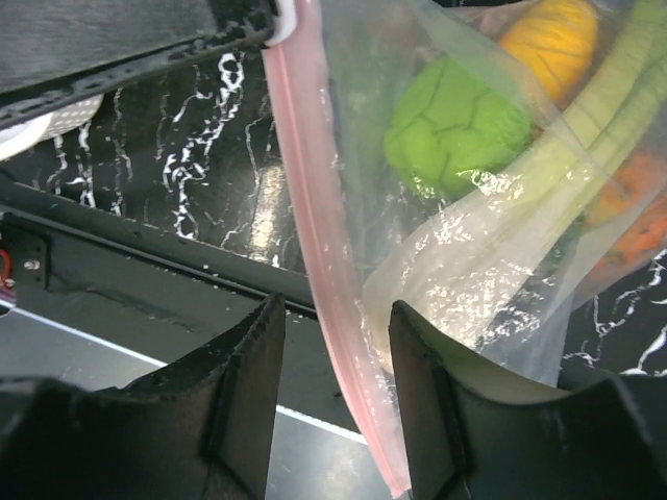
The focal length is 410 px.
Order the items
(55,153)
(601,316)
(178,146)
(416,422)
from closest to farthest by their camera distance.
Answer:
(416,422)
(601,316)
(178,146)
(55,153)

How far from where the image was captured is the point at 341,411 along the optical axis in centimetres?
45.2

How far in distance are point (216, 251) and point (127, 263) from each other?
0.112 metres

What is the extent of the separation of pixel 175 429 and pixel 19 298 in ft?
1.966

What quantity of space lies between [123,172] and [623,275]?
1.646 ft

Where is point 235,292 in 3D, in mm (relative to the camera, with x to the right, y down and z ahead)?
(-112, 41, 446)

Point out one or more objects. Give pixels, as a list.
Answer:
- pink zip strip (313, 208)

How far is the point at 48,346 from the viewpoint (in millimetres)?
524

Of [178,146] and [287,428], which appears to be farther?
[287,428]

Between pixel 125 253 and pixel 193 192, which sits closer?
pixel 193 192

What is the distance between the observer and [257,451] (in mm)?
107

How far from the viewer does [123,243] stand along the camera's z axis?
468 mm

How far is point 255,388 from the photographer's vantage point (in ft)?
0.337

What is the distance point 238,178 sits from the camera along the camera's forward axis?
411 millimetres

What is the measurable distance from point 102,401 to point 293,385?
0.435 m

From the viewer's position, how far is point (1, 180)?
47.8cm

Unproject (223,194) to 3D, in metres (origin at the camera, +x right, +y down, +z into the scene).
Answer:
(-0.117, -0.062, 0.419)

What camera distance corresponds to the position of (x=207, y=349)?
0.096 metres
